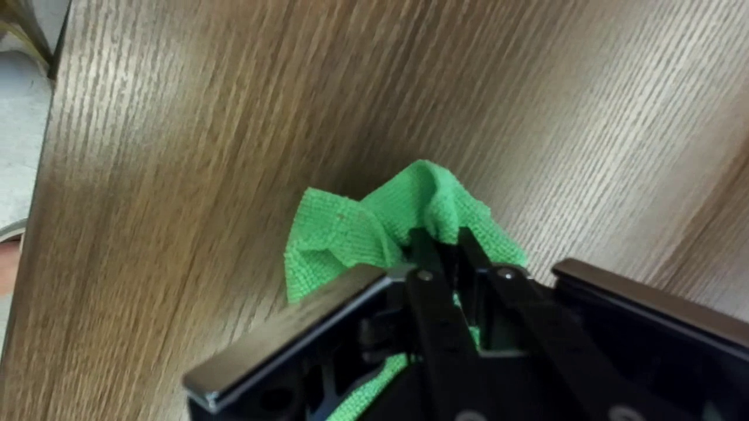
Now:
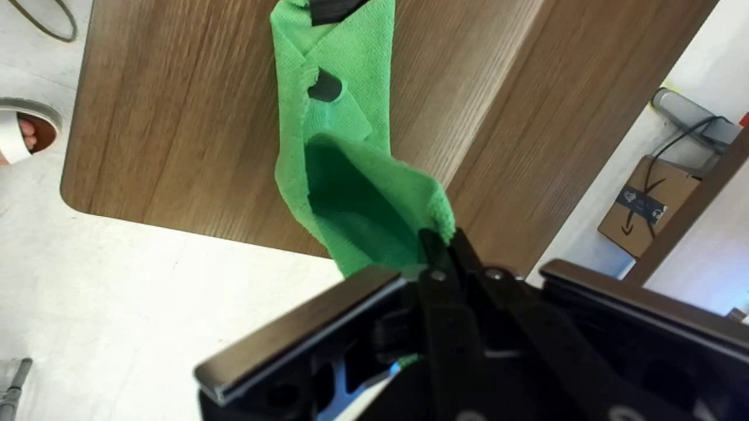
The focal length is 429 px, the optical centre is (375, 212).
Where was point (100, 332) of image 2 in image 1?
out of view
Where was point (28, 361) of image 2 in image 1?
out of view
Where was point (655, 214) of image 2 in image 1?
out of view
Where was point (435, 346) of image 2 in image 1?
on the gripper
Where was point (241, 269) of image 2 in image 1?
hidden
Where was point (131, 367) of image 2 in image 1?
out of view
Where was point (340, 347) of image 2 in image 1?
on the gripper
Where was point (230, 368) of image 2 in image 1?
on the gripper
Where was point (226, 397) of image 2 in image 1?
on the gripper
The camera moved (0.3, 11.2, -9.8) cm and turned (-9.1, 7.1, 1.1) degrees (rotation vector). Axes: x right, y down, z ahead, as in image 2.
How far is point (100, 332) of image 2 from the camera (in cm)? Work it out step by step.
Match in image 1: out of view, so can't triangulate
Estimated depth ≈ 119.2 cm
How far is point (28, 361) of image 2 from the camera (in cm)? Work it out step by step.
Match in image 1: out of view, so can't triangulate
Estimated depth ≈ 114.7 cm
